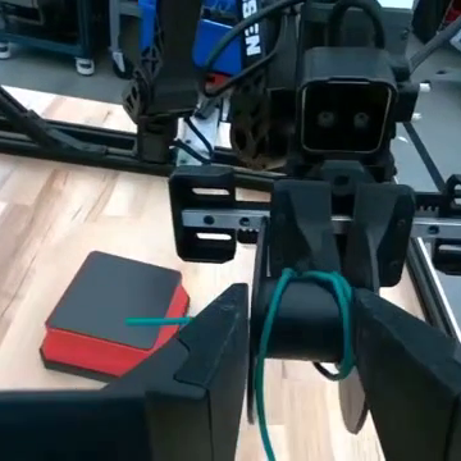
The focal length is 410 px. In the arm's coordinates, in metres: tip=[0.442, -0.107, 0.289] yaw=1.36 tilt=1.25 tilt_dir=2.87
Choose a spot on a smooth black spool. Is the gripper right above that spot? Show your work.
Smooth black spool: pixel (302, 319)
Spot straight below the gripper: (280, 359)
Offset right in the picture: about 0.005 m
Offset up in the picture: about 0.009 m
Picture right, in the arm's axes = (cos(yaw), sin(yaw)) = (cos(1.36), sin(1.36)) = (0.209, 0.978)
Picture up, in the arm's axes = (-sin(yaw), cos(yaw)) = (-0.978, 0.209)
Move = offset right * picture right + offset up * picture up = 0.005 * (0.209, 0.978) + 0.009 * (-0.978, 0.209) = (-0.008, 0.007) m
Target = tip + move = (0.442, -0.107) + (-0.008, 0.007) = (0.434, -0.100) m
Distance to move = sqrt((-0.008)^2 + 0.007^2) = 0.011 m
Lined up (within 0.02 m)? 0.011 < 0.02, so yes
